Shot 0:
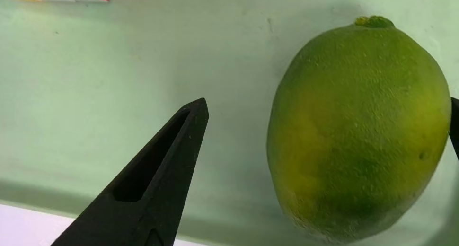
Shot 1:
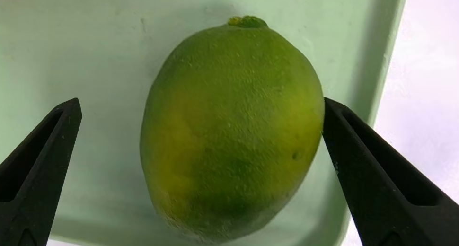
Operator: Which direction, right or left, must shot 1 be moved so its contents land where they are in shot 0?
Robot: right
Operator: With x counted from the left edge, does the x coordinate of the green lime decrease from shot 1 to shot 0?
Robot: no
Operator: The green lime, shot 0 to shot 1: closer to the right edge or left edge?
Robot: left edge
